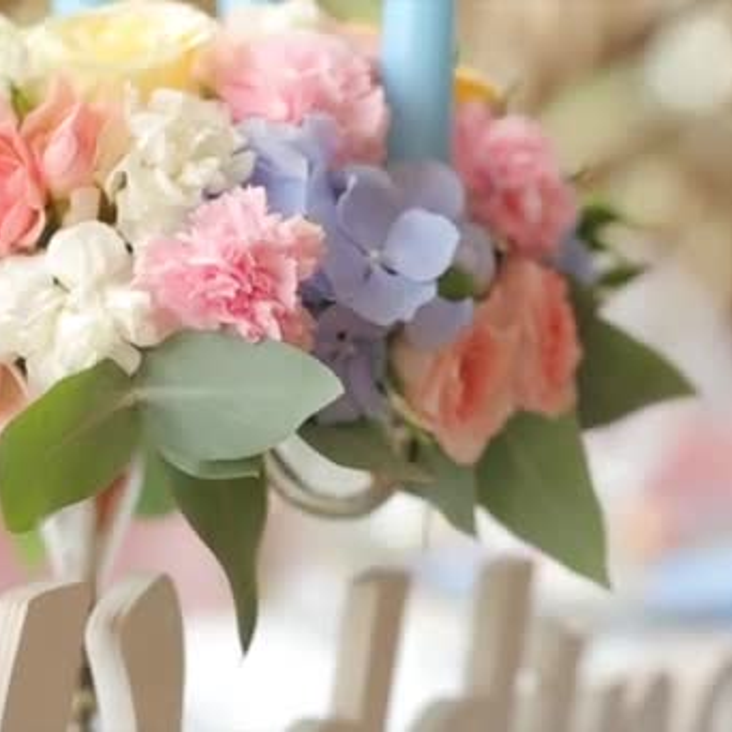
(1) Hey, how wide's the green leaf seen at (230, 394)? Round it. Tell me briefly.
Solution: Probably around 3 cm.
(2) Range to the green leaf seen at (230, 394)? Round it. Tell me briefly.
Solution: The green leaf seen at (230, 394) sits about 75 cm away.
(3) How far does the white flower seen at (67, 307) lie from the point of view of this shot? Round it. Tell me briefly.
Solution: I'd estimate 76 cm.
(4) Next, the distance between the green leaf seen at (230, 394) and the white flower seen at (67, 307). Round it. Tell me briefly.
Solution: It's about 5 cm.
